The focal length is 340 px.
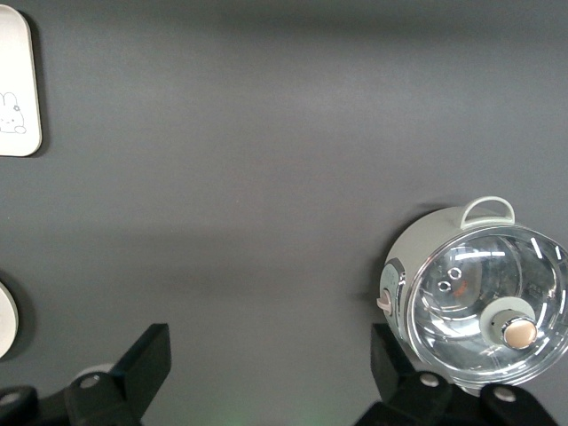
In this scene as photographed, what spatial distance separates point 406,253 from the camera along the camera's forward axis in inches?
19.98

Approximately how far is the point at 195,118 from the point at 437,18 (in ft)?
1.310

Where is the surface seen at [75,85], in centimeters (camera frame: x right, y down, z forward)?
(-33.1, -20.3, 53.5)

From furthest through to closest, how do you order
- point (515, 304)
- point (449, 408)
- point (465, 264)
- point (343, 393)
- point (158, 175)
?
point (343, 393), point (158, 175), point (465, 264), point (515, 304), point (449, 408)

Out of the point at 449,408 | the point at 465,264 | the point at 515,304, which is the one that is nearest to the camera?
the point at 449,408

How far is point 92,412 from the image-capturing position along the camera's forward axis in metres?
0.087

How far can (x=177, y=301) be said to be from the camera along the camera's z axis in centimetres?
60.9

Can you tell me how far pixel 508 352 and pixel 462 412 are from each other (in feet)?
1.656

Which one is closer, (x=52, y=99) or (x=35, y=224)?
(x=52, y=99)

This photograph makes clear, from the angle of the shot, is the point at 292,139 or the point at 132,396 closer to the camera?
the point at 132,396

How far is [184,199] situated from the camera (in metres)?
0.571

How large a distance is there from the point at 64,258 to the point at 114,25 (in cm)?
39.4

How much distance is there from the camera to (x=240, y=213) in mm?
575

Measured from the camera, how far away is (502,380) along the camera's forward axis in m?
0.493

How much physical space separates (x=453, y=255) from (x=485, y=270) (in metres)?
0.082

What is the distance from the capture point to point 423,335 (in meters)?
0.501

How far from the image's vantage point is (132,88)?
53.5 centimetres

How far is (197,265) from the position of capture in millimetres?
595

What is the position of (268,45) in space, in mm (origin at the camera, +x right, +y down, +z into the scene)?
(-27, -257, 521)

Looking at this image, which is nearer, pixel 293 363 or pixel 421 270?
pixel 421 270

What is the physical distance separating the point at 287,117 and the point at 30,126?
16.18 inches

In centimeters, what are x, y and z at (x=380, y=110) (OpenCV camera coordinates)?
(14.8, -16.3, 53.9)

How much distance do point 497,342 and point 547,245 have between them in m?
0.164
